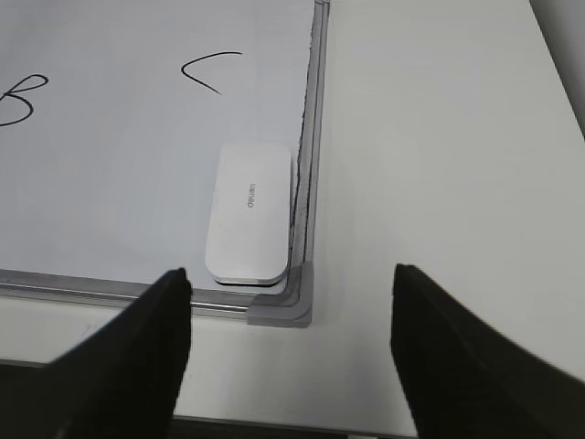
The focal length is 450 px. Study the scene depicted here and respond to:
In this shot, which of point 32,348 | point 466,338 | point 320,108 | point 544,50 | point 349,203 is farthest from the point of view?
point 544,50

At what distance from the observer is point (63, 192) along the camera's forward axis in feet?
1.246

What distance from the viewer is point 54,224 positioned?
1.185ft

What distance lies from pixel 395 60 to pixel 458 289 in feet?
0.908

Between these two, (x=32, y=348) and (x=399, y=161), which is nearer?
(x=32, y=348)

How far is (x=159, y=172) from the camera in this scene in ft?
1.299

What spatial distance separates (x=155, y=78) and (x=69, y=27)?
0.444ft

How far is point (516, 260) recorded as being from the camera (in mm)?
366

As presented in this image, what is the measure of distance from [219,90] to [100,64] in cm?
13.2

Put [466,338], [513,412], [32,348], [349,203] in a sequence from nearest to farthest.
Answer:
[513,412], [466,338], [32,348], [349,203]

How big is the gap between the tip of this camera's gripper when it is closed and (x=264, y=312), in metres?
0.204

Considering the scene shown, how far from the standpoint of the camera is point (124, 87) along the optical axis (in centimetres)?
45.8

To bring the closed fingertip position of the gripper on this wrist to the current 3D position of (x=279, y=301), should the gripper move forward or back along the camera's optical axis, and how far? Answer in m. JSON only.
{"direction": "forward", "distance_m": 0.204}

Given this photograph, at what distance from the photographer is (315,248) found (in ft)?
1.198

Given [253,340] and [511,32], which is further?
[511,32]

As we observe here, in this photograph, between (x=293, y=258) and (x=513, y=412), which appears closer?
(x=513, y=412)

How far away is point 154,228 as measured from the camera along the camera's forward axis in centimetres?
36.2

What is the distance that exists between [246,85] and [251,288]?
0.229m

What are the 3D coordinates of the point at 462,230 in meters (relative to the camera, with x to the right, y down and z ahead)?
(0.141, 0.024, 0.380)

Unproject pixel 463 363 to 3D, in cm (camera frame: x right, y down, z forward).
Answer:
(3.0, 2.8, 7.9)

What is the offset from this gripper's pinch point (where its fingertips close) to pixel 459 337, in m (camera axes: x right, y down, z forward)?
(0.032, 0.000, -0.037)

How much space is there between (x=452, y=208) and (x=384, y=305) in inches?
4.49

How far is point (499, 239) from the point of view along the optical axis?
37.7 cm

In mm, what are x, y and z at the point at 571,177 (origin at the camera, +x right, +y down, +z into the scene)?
(256, -23, 418)

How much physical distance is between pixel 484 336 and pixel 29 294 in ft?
1.095

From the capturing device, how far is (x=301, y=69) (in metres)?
0.483

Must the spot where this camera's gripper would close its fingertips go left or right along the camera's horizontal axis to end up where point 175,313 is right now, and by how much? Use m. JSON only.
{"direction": "left", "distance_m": 0.026}
